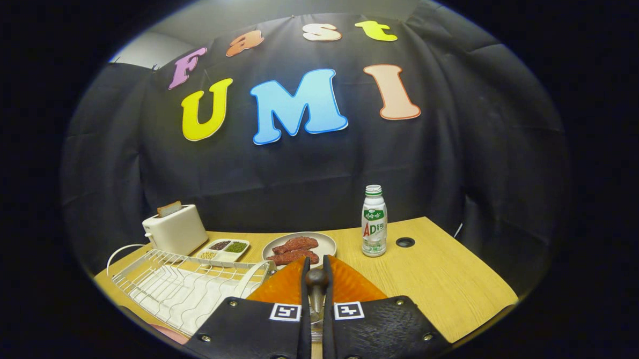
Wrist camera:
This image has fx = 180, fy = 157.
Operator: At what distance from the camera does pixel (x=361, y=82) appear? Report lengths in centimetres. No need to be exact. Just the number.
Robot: 54
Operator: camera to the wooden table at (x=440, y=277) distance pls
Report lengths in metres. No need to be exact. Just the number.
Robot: 0.24
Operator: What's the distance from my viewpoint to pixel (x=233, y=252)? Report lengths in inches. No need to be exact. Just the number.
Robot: 17
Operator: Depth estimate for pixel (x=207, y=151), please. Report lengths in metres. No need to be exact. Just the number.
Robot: 0.61
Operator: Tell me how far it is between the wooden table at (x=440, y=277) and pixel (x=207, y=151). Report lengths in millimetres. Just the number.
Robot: 874
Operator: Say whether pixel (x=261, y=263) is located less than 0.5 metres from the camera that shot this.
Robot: yep
